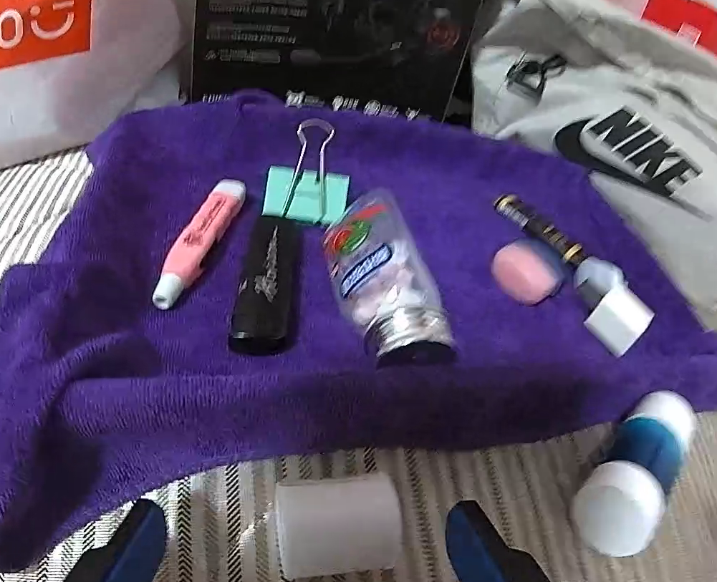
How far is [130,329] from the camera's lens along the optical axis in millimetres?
148

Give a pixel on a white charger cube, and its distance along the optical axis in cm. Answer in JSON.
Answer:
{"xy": [617, 315], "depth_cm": 20.7}

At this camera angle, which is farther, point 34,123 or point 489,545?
point 34,123

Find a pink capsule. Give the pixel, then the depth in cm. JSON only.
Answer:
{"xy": [524, 270], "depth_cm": 21.7}

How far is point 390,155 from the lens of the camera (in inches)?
11.45

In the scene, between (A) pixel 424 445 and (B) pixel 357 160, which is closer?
(A) pixel 424 445

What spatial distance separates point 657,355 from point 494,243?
12.3 cm

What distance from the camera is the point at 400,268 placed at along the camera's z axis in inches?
6.35

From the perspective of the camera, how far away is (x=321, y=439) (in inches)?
5.19

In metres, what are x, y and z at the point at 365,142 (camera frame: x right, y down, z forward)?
(0.007, -0.100, 0.283)

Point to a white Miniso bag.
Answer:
(26, 29)

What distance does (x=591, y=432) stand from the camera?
6.98 inches

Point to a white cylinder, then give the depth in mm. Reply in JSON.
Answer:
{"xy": [339, 523], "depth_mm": 108}

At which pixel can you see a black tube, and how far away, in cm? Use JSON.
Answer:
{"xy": [268, 283], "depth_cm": 17.3}

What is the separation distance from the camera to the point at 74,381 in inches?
3.92

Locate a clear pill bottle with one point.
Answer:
(384, 272)

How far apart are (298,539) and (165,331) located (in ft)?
0.312

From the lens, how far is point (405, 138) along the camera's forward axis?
0.289 m

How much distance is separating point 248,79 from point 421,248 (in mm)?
200

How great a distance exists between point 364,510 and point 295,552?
2.3 cm

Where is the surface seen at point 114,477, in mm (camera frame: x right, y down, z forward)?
(-75, 55, 111)

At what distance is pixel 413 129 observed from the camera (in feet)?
0.949

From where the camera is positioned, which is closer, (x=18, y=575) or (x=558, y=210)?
(x=18, y=575)
